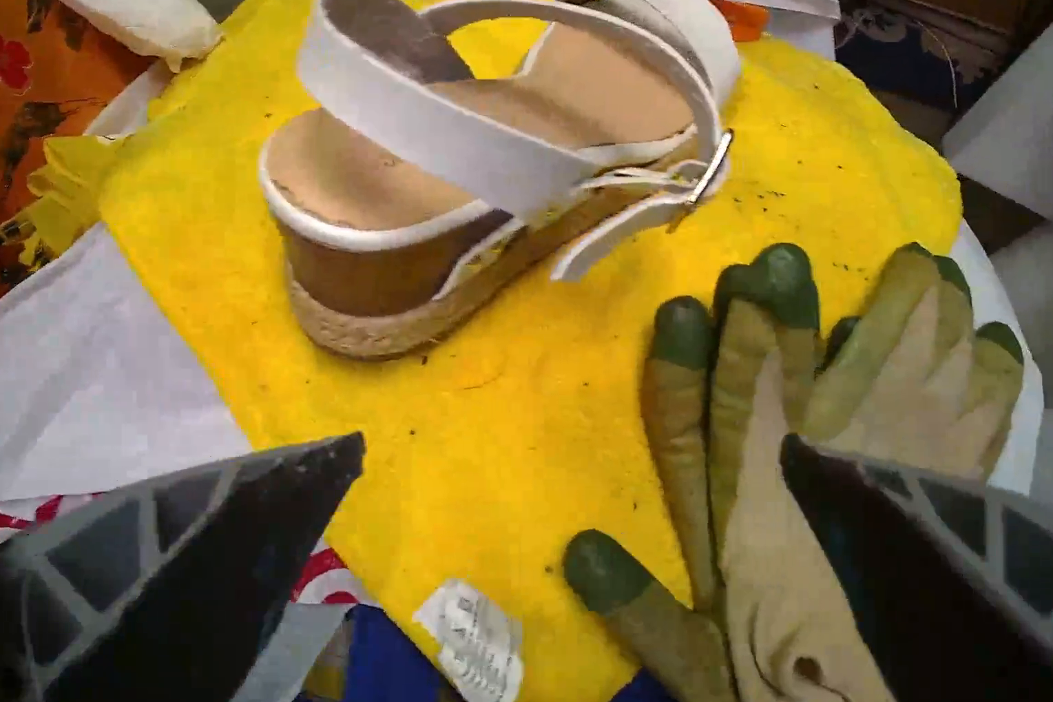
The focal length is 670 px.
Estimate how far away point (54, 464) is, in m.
0.18
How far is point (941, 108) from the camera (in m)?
1.81
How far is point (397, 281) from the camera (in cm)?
18.0
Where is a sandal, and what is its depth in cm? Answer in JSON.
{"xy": [421, 249], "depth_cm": 17.2}
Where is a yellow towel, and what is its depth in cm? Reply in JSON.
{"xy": [506, 434], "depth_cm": 22.3}
